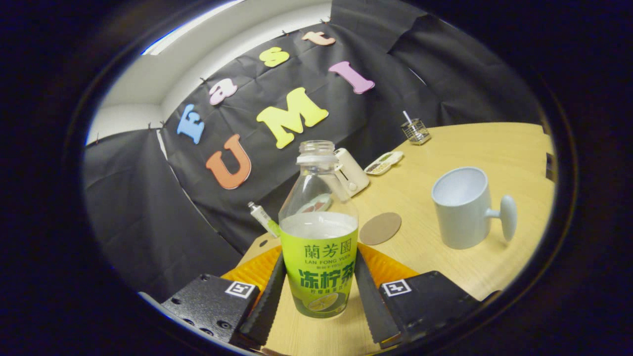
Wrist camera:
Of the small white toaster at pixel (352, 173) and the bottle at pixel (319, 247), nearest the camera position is the bottle.
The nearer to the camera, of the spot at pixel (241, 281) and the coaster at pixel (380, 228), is the spot at pixel (241, 281).
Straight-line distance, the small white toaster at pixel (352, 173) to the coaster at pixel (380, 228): 26 cm.
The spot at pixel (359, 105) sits 73 cm from the camera.
